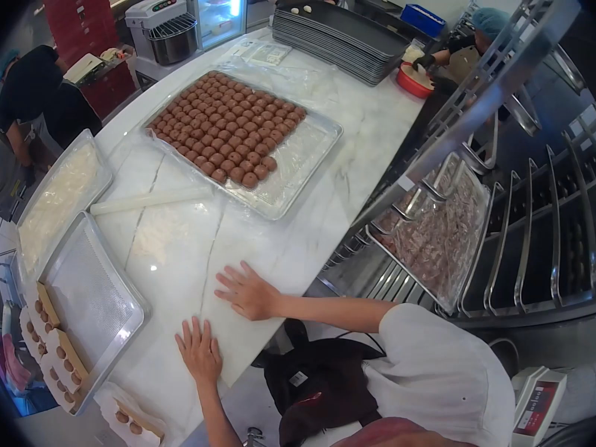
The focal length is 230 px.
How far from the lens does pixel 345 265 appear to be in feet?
4.87

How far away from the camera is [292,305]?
1.598ft

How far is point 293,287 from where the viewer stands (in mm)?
529

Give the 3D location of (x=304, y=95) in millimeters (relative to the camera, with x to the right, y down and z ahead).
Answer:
(19, -466, 741)

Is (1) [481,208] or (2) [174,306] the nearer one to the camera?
(2) [174,306]

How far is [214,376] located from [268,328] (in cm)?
17.8

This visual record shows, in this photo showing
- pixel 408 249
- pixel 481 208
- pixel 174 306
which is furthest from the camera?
pixel 481 208

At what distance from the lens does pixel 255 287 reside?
1.688 feet

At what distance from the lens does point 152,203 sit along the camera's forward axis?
0.55m

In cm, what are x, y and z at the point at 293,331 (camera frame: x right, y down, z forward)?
(-3.2, 64.6, 126.6)

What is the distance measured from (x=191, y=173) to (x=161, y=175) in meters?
0.10

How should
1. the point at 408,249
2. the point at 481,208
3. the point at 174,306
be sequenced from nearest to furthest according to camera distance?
the point at 174,306 → the point at 408,249 → the point at 481,208

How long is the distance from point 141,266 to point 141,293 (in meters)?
0.07

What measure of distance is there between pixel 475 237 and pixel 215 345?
2.960ft

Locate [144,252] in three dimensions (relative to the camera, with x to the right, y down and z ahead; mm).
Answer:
(-406, 77, 504)

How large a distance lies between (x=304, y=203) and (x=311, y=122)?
0.30 metres

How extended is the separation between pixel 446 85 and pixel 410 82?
0.19m

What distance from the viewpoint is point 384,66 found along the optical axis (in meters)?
0.71

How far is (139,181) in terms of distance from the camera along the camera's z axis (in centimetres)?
55.8

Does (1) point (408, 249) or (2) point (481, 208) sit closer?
(1) point (408, 249)

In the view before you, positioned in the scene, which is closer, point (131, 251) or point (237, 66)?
point (131, 251)

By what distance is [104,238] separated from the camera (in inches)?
19.41

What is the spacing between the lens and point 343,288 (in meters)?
1.37
